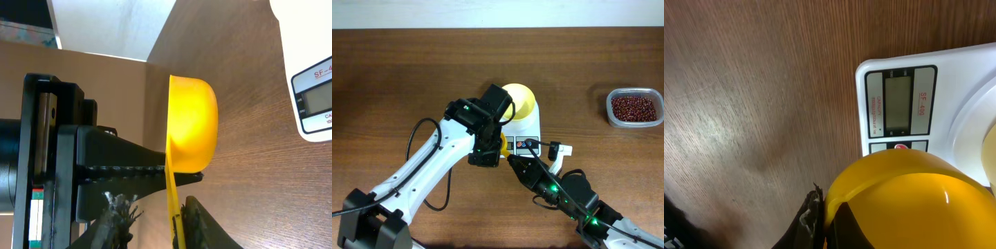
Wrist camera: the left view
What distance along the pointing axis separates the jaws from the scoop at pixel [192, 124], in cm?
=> 2.6 cm
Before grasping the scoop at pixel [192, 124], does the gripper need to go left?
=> no
